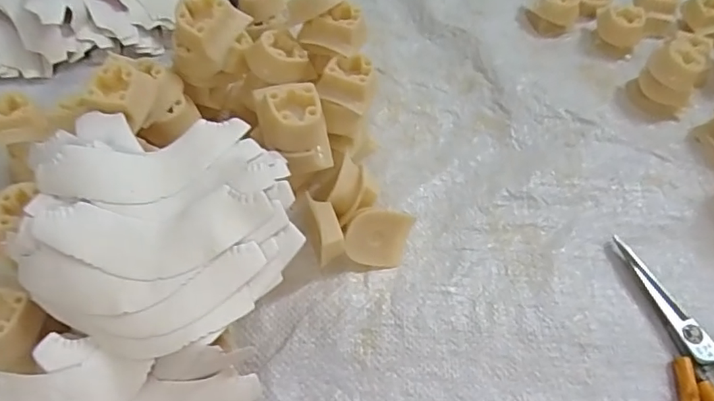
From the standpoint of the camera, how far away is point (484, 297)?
1.143ft

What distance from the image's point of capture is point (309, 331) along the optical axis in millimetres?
318

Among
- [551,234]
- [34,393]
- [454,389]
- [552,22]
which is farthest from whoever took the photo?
[552,22]

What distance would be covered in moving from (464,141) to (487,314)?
150 mm

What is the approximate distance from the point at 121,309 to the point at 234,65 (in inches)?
7.57

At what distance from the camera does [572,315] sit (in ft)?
1.141

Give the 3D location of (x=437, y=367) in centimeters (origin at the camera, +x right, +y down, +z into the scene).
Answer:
(5.0, 10.4, 31.8)

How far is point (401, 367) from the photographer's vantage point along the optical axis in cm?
31.6

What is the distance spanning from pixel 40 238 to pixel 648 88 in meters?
0.468

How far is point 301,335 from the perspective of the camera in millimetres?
316

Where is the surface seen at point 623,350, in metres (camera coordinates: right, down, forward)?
(0.171, 0.097, 0.338)

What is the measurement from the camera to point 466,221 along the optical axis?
38.1 centimetres

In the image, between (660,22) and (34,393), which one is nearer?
(34,393)

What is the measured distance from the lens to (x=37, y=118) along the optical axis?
336mm

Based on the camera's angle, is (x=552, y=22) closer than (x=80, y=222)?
No

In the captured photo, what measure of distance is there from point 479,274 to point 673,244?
149 mm

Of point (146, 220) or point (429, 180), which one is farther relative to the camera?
point (429, 180)

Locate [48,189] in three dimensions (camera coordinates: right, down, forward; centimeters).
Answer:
(-16.4, -0.6, 26.6)

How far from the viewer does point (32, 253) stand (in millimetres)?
251

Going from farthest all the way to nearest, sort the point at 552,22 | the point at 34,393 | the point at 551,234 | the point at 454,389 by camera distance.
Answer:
the point at 552,22
the point at 551,234
the point at 454,389
the point at 34,393

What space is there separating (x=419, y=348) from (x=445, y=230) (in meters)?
0.092

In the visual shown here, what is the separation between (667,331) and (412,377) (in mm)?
172

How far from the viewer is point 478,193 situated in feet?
1.300
